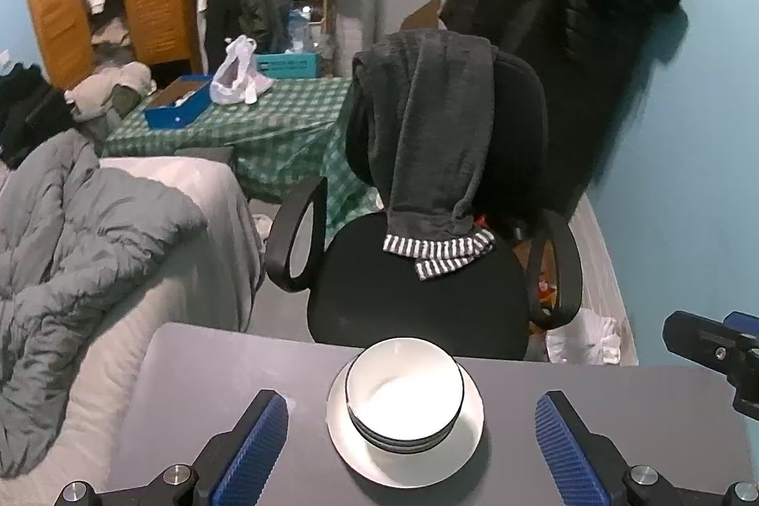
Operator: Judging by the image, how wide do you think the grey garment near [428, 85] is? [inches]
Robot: 10.0 in
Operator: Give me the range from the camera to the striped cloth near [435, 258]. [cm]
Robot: 86.3 cm
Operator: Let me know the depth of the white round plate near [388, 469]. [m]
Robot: 0.359 m
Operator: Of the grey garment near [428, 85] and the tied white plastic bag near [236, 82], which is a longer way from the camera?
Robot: the tied white plastic bag
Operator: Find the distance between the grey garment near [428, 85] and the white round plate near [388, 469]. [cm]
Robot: 68.6 cm
